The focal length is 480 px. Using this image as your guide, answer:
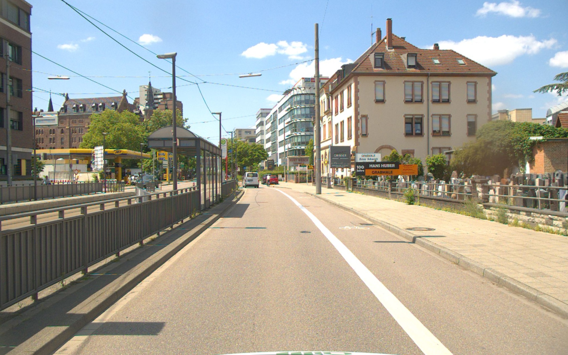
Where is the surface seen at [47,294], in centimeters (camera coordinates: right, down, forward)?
(-286, 136, 567)

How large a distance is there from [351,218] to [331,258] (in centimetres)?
778

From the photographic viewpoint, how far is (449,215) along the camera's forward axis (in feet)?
50.5

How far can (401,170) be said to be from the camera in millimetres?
36644

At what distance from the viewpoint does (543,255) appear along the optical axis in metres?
8.32

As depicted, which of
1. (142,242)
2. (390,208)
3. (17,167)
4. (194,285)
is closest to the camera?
(194,285)

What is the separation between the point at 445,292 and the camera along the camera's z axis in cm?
631

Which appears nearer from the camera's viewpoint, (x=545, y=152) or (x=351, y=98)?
(x=545, y=152)

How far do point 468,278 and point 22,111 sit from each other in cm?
4695

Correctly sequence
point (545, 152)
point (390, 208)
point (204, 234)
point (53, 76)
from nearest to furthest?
point (204, 234), point (390, 208), point (545, 152), point (53, 76)

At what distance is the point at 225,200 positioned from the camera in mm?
25161

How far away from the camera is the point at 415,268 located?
7.84 metres

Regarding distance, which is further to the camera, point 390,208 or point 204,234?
point 390,208

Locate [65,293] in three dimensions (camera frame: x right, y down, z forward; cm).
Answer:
(-267, 135, 571)

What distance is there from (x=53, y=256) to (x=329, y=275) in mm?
3820

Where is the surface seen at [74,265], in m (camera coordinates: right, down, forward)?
(-2.79, 1.13, 6.21)

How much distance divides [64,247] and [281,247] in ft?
15.9

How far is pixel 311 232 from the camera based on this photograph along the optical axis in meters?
12.5

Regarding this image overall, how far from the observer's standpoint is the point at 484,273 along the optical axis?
24.8ft

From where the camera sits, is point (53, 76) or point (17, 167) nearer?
point (53, 76)

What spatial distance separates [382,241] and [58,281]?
7.26m

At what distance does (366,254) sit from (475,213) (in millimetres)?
7250

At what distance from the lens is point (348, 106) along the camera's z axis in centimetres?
5249
